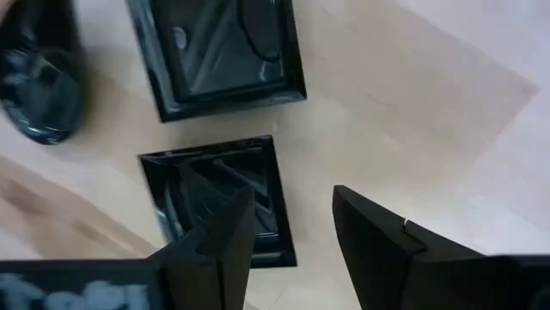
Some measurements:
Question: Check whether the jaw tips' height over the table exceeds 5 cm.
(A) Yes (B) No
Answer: (B)

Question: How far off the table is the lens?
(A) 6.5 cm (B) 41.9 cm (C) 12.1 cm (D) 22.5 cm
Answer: (C)

